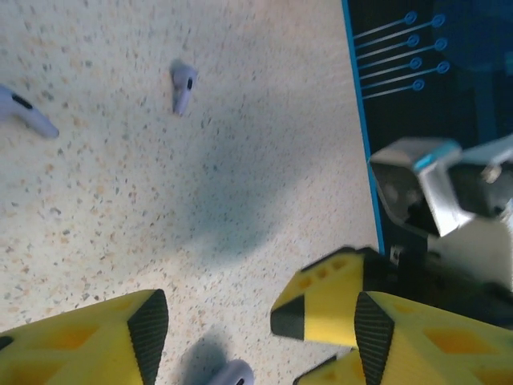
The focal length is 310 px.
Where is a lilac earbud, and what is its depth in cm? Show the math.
Pixel: (184, 76)
Edges: (173, 107), (186, 66)
Apparent span = sqrt((186 - 173)**2 + (107 - 66)**2) = 43 px
True span ~ 2.7 cm
Depth = focal length * true span / apparent span = 310 * 2.7 / 43 = 19.5 cm
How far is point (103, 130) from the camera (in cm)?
16.0
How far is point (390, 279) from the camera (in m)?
0.180
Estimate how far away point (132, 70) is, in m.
0.176
